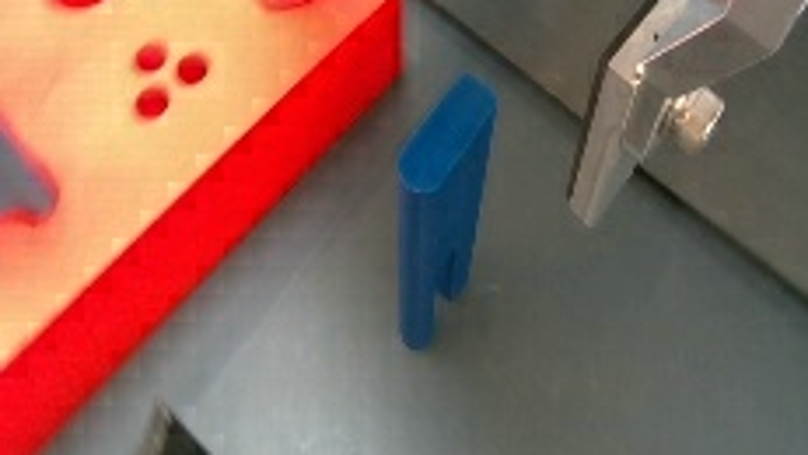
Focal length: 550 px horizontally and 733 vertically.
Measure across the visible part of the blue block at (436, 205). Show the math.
True size: about 10.0 cm
Edge pixels: (414, 348), (455, 85)
Size in pixels = sqrt((455 - 414)^2 + (348 - 85)^2) = 266 px
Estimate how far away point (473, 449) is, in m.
0.23
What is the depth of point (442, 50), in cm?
32.2
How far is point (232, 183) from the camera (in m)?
0.24
